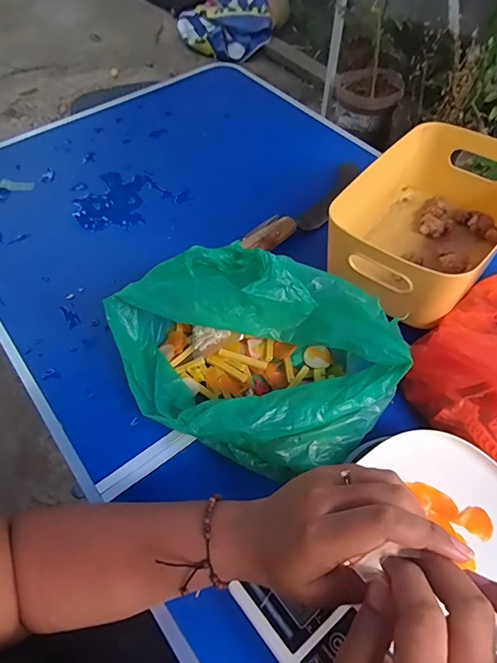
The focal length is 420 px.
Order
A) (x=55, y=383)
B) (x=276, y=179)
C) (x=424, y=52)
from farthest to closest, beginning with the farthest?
(x=424, y=52), (x=276, y=179), (x=55, y=383)

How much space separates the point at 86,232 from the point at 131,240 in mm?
61

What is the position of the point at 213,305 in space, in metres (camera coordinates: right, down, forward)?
(-0.034, -0.025, 0.409)

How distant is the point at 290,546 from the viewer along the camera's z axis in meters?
0.232

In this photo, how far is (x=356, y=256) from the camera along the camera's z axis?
0.443 meters

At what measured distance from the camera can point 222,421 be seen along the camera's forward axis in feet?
1.176

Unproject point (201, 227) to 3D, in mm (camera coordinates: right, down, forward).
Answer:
(-67, -148, 608)

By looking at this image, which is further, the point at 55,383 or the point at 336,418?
the point at 55,383

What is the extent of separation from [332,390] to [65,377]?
0.931ft

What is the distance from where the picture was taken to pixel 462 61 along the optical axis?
1.240 metres

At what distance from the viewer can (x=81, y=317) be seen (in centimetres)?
49.4

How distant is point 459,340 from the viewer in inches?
14.16

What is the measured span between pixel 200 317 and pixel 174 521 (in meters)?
0.193

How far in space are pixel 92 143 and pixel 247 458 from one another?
0.588m

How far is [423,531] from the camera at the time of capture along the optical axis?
0.205 metres

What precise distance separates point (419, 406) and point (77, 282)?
0.423 metres

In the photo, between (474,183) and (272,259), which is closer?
(272,259)

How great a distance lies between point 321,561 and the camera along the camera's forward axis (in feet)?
0.718

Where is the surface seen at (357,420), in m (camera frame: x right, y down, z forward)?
(0.098, 0.080, 0.368)

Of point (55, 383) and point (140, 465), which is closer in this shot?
point (140, 465)

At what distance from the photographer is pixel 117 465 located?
393mm

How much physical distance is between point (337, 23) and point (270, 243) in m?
1.382

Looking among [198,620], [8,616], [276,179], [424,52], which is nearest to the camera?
[8,616]
